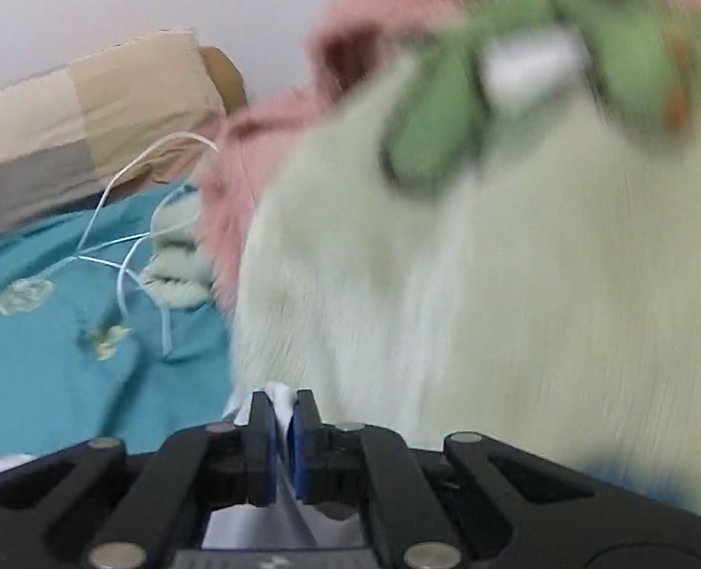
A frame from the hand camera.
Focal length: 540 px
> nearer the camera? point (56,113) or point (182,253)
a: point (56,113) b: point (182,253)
b
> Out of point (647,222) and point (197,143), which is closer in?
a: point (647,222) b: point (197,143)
a
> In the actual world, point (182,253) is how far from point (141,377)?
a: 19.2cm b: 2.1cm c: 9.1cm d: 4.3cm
a
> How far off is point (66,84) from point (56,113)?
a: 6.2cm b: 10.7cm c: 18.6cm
a
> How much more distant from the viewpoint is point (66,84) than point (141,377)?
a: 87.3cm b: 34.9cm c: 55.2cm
b
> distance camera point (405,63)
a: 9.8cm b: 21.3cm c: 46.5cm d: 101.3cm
b
